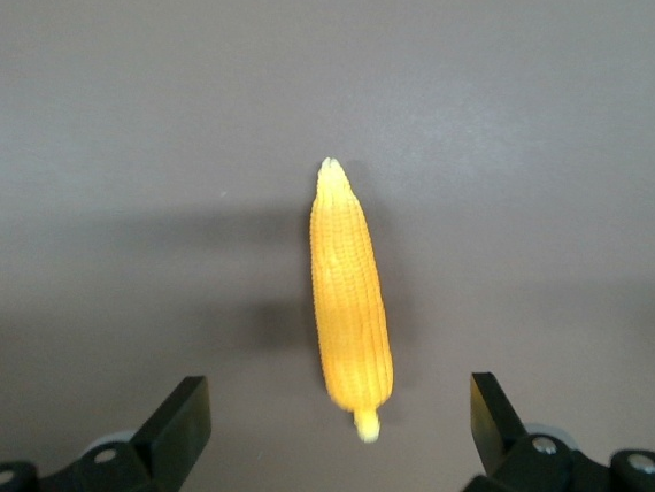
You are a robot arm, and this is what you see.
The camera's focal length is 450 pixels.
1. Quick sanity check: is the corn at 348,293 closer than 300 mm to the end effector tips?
yes
